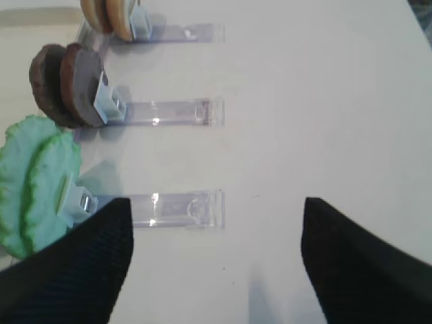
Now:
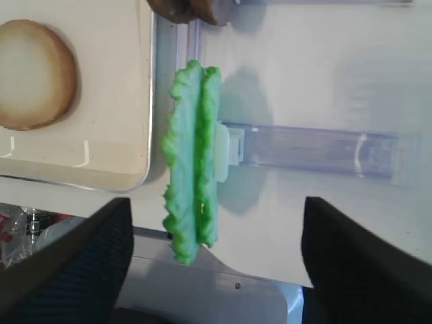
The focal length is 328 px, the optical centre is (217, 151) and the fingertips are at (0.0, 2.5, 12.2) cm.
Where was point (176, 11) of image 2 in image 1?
[54, 108]
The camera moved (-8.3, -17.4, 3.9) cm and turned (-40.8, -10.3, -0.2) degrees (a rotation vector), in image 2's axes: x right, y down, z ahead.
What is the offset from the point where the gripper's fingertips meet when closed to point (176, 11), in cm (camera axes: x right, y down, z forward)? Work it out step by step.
In image 1: (54, 108)
Lens distortion: small
Without the rotation = (54, 108) rotated by (40.8, 10.3, 0.2) degrees = (70, -196)
Parallax in y = -196 - 11 = -207 px
Pixels from centre = -196 - 151 = -347 px
Depth = (focal length * move down - pixels from centre * move ahead) / parallax = (328 * (-17.4) - (-347) * 3.9) / (-207) = (-5707.2 - (-1353.3)) / (-207) = -4353.9 / (-207) = 21.0 cm
Right of the camera = (x - centre x) * depth / focal length = (176 - 217) * 21.0 / 328 = -2.6 cm
Down from the camera = (y - centre y) * depth / focal length = (11 - 151) * 21.0 / 328 = -9.0 cm
Offset = (right, down, depth) - fingertips = (-2.6, -9.0, 21.0) - (0.0, 2.5, 12.2) = (-2.6, -11.5, 8.8) cm
Between the fingers? no
